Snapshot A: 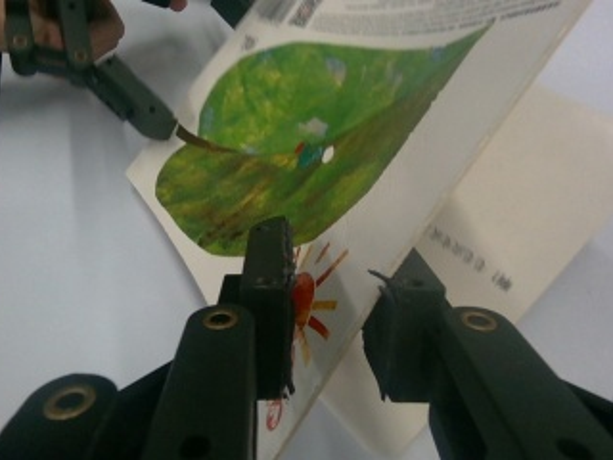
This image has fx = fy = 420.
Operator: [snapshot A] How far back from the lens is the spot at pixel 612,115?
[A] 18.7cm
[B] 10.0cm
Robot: A
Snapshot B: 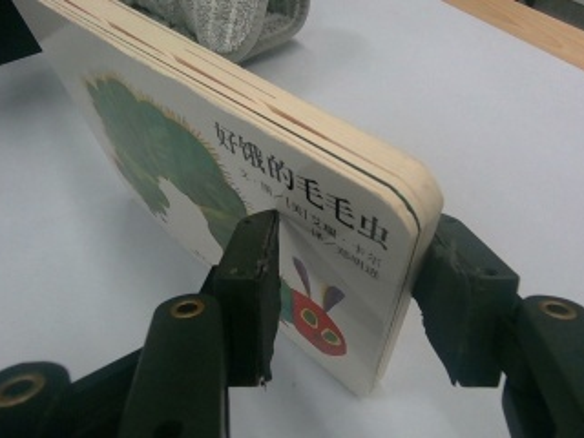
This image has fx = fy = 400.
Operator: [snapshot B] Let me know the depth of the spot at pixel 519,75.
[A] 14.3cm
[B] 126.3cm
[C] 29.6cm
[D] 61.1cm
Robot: C
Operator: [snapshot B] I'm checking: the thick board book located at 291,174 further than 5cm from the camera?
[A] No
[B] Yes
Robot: B
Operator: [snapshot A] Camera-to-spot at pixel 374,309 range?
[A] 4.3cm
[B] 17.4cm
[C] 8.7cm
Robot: C
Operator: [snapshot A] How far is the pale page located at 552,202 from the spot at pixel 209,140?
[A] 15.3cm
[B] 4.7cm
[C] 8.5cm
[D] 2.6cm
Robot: A
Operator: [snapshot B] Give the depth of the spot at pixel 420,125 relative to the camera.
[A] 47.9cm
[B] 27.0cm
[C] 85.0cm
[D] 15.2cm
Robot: B
